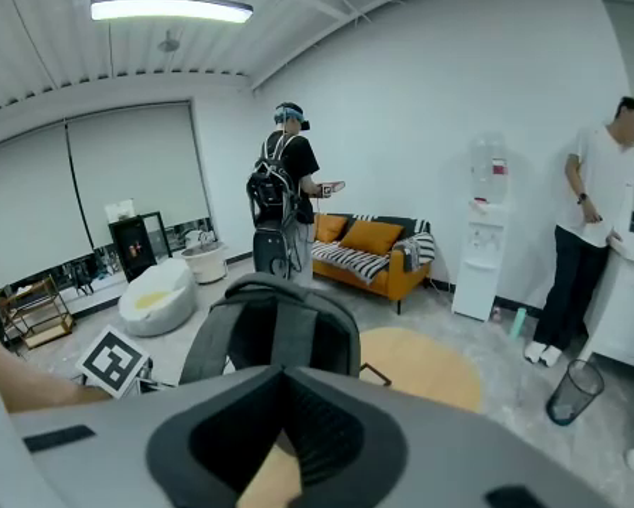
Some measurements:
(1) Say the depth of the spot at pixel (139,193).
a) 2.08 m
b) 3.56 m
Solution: a)
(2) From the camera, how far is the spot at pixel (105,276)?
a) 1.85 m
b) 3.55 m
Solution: a)
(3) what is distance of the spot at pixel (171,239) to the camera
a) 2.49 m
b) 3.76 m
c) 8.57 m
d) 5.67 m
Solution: a)
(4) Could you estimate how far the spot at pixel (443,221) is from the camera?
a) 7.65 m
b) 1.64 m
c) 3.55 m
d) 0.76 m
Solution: b)
